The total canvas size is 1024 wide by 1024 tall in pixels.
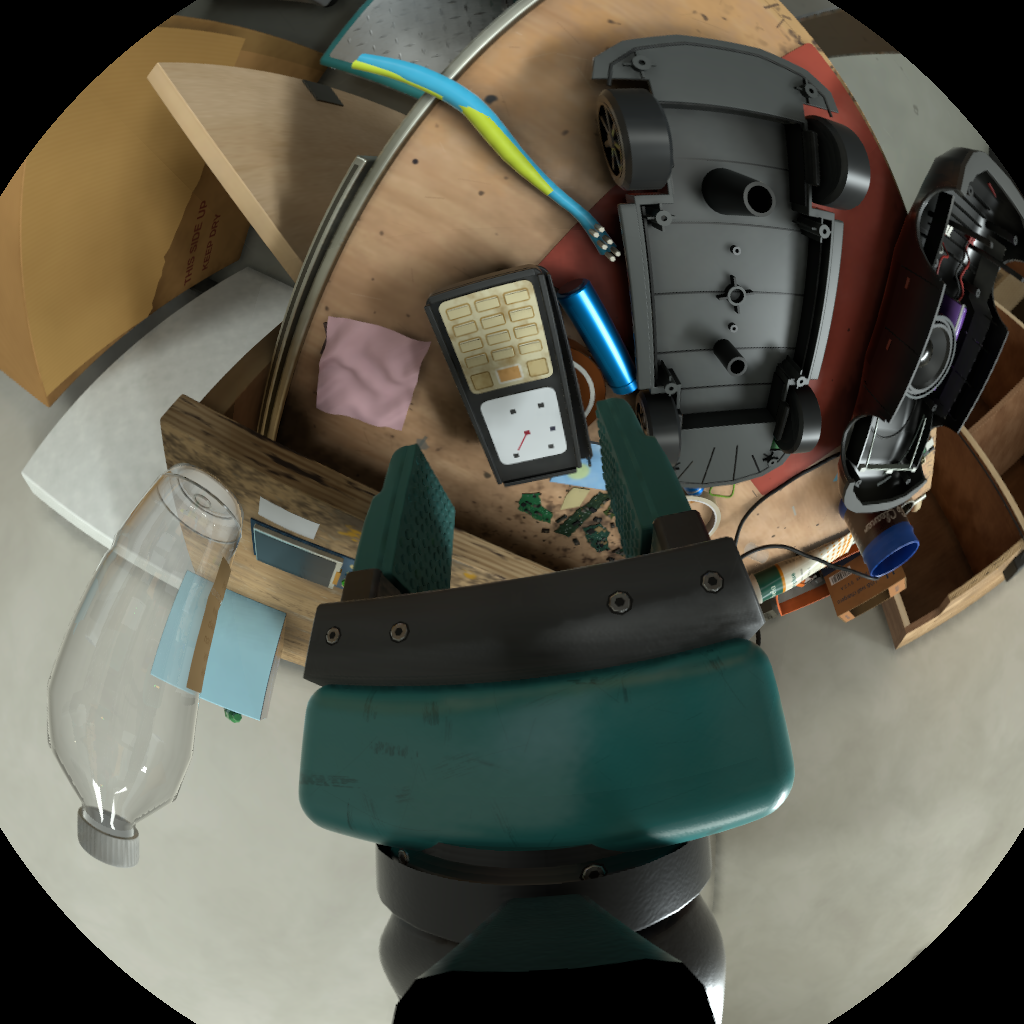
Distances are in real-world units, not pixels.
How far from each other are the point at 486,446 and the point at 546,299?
0.252 ft

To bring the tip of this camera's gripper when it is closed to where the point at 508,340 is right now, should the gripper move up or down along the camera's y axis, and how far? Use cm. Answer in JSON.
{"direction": "up", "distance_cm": 4.9}

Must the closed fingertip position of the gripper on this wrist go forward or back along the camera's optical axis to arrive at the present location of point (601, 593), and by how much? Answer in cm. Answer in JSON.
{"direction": "back", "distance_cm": 6.7}

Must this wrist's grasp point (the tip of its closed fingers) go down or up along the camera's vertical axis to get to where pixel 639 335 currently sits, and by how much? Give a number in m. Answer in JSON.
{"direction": "up", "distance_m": 0.055}

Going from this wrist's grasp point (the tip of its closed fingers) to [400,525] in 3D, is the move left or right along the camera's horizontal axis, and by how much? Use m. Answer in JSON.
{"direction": "left", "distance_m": 0.033}

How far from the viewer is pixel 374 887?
0.309 meters

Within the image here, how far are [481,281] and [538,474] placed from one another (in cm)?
10.5

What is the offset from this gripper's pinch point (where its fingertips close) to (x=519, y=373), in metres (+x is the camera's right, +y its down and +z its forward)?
(0.001, -0.039, 0.014)

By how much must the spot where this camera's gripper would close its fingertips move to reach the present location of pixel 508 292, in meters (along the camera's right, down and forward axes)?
(-0.003, -0.062, -0.014)

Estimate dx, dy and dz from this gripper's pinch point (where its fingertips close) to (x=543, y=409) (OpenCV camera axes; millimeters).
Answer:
(12, -28, 29)

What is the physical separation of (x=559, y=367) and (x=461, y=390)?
43 millimetres

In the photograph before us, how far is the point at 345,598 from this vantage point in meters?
0.083

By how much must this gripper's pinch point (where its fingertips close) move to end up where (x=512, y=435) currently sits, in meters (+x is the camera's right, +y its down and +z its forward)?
(-0.002, -0.018, 0.040)

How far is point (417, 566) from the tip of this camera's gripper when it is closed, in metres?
0.053

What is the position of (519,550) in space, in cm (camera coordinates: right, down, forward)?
(0.6, 3.2, 30.3)

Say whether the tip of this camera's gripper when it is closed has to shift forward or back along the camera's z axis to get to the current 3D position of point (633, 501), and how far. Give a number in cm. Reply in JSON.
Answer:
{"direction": "back", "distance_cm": 4.7}

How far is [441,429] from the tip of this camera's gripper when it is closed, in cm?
9.0

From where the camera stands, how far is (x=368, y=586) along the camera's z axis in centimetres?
8.4

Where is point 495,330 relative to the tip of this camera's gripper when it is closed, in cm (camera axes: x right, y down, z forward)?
(-0.8, -5.2, -0.2)

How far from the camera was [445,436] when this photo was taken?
0.681 feet
